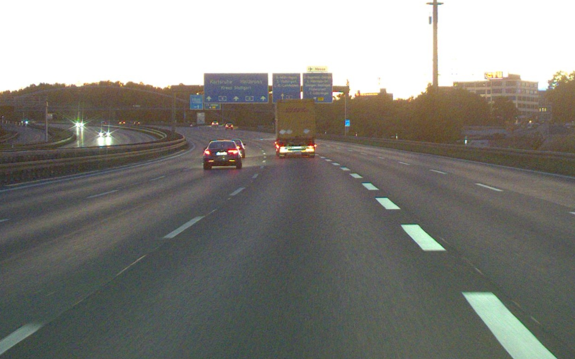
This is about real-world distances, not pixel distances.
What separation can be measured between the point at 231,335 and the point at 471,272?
20.4 ft

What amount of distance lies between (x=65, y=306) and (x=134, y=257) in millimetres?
5896

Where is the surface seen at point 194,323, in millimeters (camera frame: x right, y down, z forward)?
(-781, 1200, 13326)

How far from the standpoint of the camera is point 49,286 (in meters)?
16.8

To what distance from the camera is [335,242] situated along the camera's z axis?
2339 cm

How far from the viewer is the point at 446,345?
467 inches

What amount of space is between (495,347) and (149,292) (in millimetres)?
5218

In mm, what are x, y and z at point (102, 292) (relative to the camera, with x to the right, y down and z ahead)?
(-1849, 1124, 15962)

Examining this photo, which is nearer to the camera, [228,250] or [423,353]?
[423,353]

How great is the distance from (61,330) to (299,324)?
194cm

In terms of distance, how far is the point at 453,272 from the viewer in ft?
59.1

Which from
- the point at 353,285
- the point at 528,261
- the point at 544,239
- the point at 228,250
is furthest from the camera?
the point at 544,239

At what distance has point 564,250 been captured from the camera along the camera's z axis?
69.9 ft

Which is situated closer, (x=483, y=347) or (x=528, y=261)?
(x=483, y=347)

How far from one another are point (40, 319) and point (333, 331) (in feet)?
8.62

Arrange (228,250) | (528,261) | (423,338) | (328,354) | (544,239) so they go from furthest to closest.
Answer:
(544,239) → (228,250) → (528,261) → (423,338) → (328,354)

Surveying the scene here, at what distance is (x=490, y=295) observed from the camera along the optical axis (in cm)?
1542

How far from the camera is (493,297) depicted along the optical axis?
1520 cm

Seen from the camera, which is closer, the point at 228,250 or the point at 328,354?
the point at 328,354

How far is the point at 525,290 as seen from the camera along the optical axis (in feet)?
52.5

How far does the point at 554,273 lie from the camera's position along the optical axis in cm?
1785

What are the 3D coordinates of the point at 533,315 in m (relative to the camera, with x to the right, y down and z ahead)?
(2.13, 1.17, 13.72)

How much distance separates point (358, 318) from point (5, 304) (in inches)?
139
